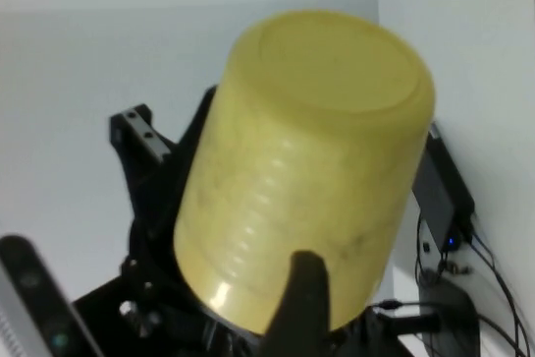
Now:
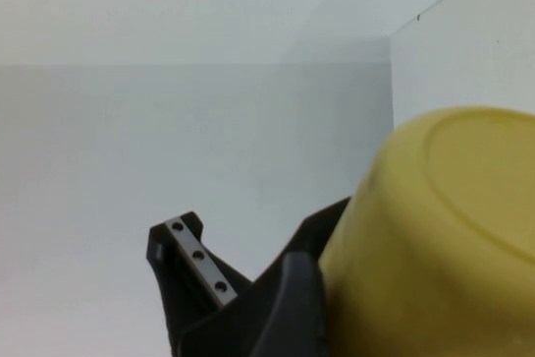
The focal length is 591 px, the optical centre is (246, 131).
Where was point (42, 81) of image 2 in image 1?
[42, 18]
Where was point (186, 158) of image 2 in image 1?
[180, 89]
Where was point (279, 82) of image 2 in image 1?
[266, 14]
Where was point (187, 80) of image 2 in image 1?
[179, 14]
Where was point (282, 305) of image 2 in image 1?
on the gripper
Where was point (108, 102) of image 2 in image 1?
[104, 37]
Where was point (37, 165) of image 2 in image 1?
[42, 98]
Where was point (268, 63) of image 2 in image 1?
out of view
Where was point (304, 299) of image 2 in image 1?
on the gripper
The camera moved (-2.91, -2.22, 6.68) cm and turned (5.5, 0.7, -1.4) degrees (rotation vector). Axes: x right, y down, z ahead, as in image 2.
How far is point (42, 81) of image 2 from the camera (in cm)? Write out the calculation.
In image 1: (42, 18)
Lens distortion: small
Without the rotation = (42, 18) rotated by (-5.5, -0.7, 1.4) degrees = (39, 71)
Parallax in y = 71 − 81 = -10 px
Pixels from centre = 71 − 131 = -60 px
Depth = (focal length × move down − pixels from centre × move ahead) ÷ parallax = (591 × (-2.22) − (-60) × 6.68) ÷ (-10) = (-1312.02 − (-400.8)) ÷ (-10) = -911.22 ÷ (-10) = 91.1 cm
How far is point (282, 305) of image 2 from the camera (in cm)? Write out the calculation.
In image 1: it moves with the camera, so can't triangulate
Estimated depth ≈ 9.4 cm
